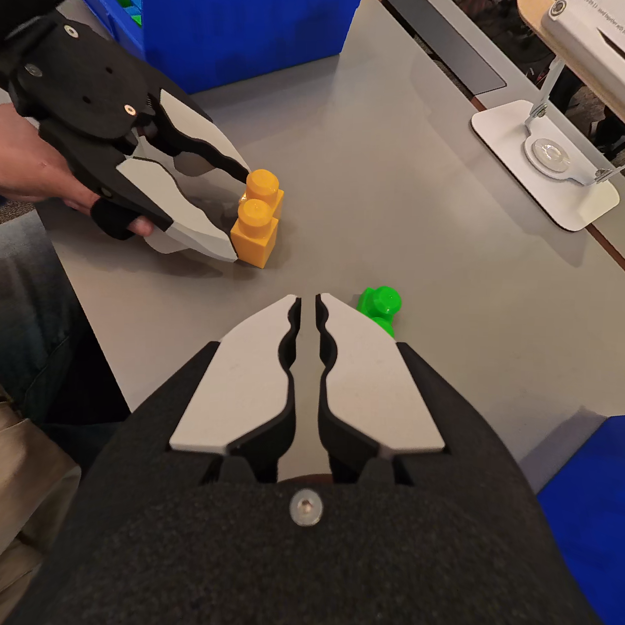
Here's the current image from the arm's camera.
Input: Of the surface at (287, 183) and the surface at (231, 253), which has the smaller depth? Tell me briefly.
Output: Pretty sure it's the surface at (231, 253).
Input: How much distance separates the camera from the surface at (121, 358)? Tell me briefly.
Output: The surface at (121, 358) sits about 8 in away.
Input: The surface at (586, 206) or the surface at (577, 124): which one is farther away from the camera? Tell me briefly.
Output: Farther: the surface at (577, 124)
